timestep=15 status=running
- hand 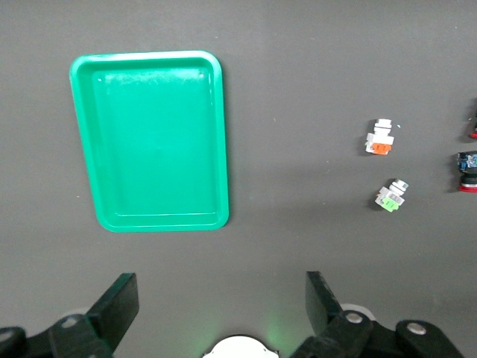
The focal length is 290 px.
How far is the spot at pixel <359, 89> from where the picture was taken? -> 52.2 cm.
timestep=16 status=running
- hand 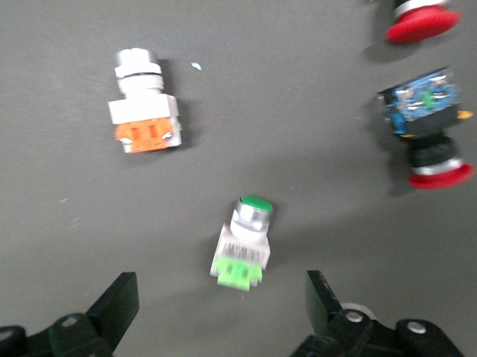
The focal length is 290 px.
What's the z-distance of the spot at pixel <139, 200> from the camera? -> 22.4 cm.
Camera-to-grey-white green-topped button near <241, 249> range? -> 20.4 cm.
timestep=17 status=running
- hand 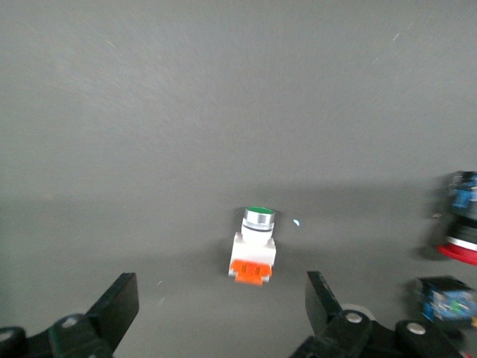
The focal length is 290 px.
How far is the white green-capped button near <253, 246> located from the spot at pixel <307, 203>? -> 6.4 cm.
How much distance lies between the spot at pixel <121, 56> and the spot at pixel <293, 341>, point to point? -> 31.2 cm.
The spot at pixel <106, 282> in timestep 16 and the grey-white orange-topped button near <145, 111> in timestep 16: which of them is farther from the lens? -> The spot at pixel <106, 282> in timestep 16.
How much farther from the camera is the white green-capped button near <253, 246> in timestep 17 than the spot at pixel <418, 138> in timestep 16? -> 5.2 cm.
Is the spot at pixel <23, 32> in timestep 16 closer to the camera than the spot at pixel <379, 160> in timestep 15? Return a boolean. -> True
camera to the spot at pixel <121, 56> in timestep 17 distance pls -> 24.5 cm.
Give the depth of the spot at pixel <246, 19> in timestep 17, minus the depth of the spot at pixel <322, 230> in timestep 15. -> -36.5 cm.
